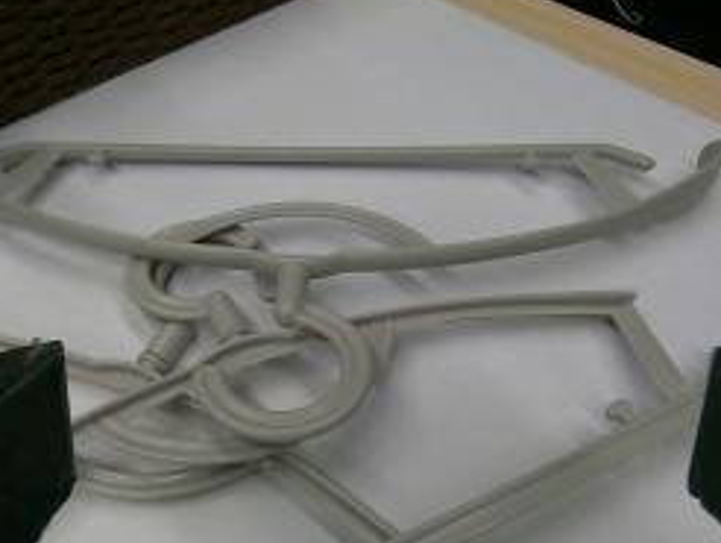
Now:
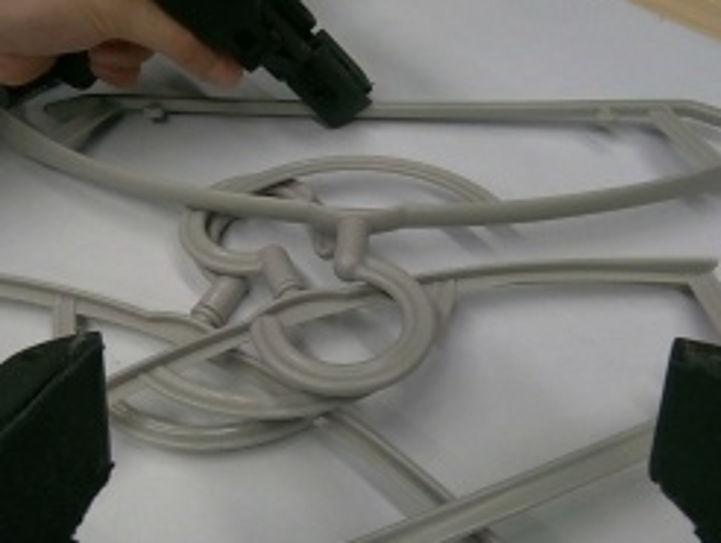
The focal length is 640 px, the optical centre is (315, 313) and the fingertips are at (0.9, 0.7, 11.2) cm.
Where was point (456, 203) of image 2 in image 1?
[393, 248]
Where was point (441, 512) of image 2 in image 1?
out of view
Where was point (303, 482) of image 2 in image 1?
[251, 525]
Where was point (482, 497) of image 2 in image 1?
[427, 530]
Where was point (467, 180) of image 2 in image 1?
[403, 225]
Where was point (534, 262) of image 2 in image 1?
[468, 299]
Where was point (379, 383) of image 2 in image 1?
[319, 427]
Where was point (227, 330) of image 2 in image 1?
[173, 377]
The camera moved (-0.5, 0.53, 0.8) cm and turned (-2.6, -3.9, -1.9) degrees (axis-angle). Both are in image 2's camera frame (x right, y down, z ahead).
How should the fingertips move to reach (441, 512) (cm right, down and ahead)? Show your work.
Same point in image 1: out of view, so can't triangulate
Estimated depth ≈ 20.6 cm
Right of the camera = (x - centre x) * depth / focal length = (441 - 315) * 20.6 / 640 = 4.1 cm
Down from the camera = (y - centre y) * depth / focal length = (512 - 313) * 20.6 / 640 = 6.4 cm
From the fingertips = (right, down, depth) - fingertips = (4.1, 6.4, 20.6) - (0.9, 0.7, 11.2) = (3.2, 5.7, 9.4) cm
Is that point where the fingertips would close? no
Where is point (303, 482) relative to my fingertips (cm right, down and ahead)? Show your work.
Same point in image 1: (251, 525)
Lens distortion: small
Without the rotation = (251, 525) rotated by (2.6, 3.9, 1.9) degrees = (289, 491)
Shift in x = 289 - 303 = -14 px
Pixels from centre = 289 - 315 = -26 px
Depth = (focal length * move right - pixels from centre * move ahead) / shift = (640 * (-0.5) - (-26) * 0.8) / (-14) = (-320 - (-20.8)) / (-14) = -299.2 / (-14) = 21.4 cm
Right of the camera = (x - centre x) * depth / focal length = (303 - 315) * 21.4 / 640 = -0.4 cm
Down from the camera = (y - centre y) * depth / focal length = (482 - 313) * 21.4 / 640 = 5.7 cm
From the fingertips = (right, down, depth) - fingertips = (-0.4, 5.7, 21.4) - (0.9, 0.7, 11.2) = (-1.3, 5.0, 10.2) cm
Is that point where the fingertips would close? no
